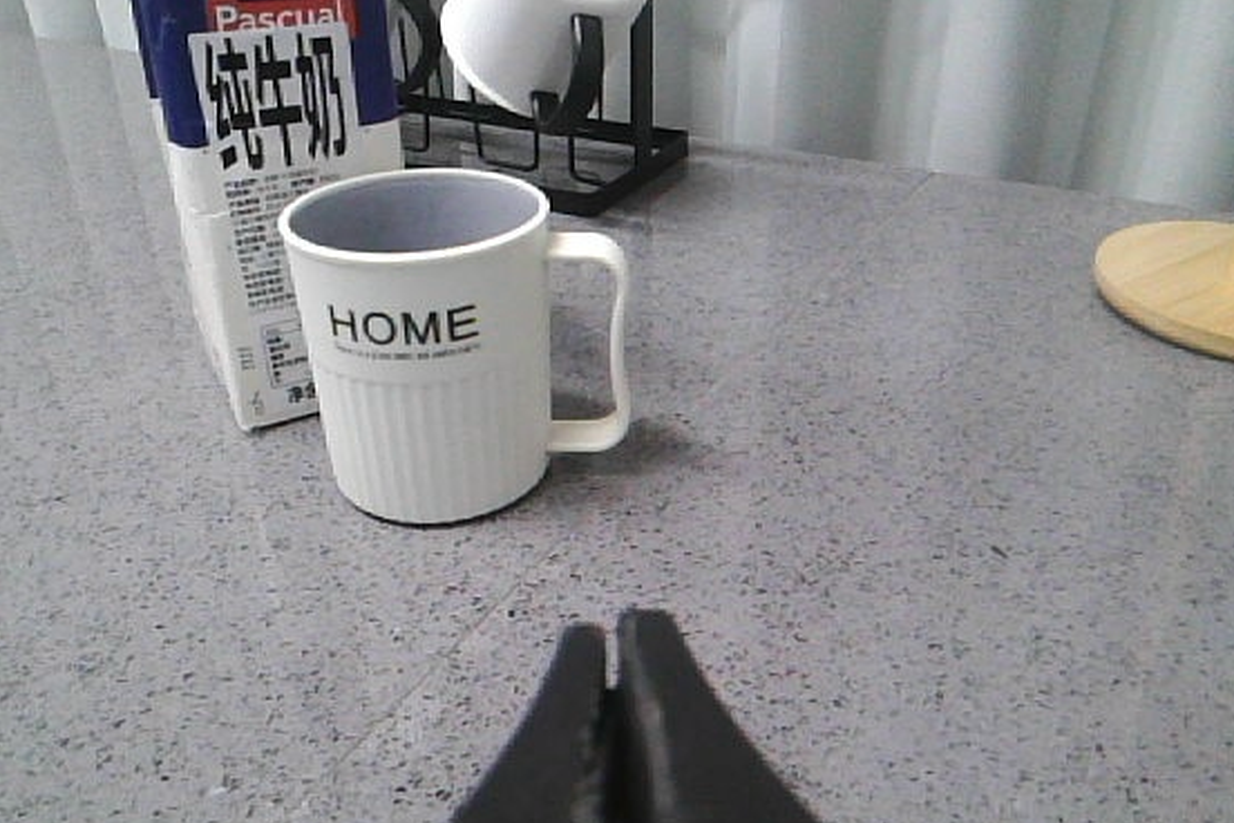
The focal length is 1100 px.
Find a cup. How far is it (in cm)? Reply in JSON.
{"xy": [419, 267], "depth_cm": 30.7}
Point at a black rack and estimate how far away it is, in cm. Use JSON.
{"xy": [589, 162], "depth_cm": 68.5}
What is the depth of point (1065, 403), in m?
0.424
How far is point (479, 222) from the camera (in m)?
0.360
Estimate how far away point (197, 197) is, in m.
0.361
